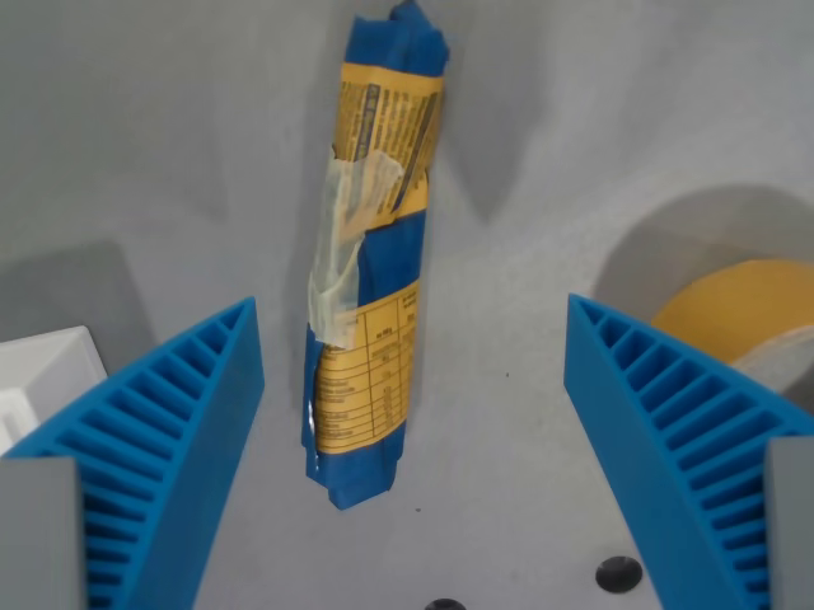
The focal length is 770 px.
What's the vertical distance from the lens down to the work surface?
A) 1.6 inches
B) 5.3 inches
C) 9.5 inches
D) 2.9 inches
C) 9.5 inches

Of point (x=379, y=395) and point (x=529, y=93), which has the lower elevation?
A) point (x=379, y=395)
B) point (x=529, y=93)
B) point (x=529, y=93)

